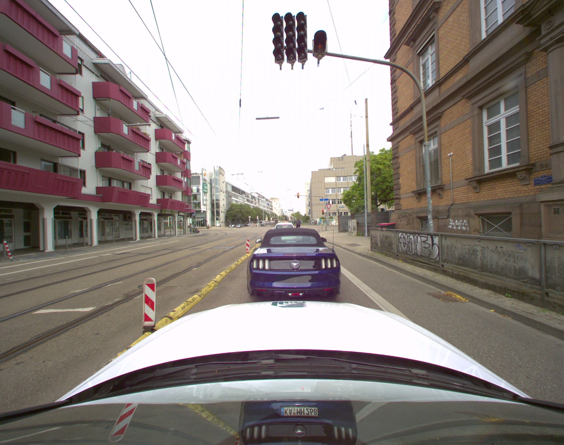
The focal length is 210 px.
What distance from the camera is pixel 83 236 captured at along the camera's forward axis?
19.6m

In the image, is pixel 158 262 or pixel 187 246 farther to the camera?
pixel 187 246

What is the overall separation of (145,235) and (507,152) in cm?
3421

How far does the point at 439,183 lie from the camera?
29.2 feet

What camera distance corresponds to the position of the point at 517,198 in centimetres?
606

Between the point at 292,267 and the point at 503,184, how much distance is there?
7460 millimetres

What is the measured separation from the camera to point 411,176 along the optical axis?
11.0 metres

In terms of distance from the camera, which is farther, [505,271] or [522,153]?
[522,153]

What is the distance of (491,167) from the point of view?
282 inches

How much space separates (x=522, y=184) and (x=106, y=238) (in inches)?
1197

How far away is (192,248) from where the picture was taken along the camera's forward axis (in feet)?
43.2

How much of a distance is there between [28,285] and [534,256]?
36.8ft

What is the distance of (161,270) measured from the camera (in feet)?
23.4

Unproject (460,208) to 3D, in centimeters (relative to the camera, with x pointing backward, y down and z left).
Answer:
(-782, -45, -647)

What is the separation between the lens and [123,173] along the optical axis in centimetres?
1885

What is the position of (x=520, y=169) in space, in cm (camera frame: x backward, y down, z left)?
(-586, -142, -651)

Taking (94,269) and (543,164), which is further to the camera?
(94,269)

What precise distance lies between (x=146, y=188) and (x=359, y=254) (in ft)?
71.5

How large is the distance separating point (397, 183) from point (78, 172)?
22480mm

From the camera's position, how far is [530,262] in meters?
3.47

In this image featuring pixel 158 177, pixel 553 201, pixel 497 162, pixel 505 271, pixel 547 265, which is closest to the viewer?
pixel 547 265

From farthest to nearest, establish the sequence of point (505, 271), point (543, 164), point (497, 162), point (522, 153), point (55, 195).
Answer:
point (55, 195) → point (497, 162) → point (522, 153) → point (543, 164) → point (505, 271)

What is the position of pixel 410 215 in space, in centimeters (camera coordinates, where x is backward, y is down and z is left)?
(-1074, -27, -635)
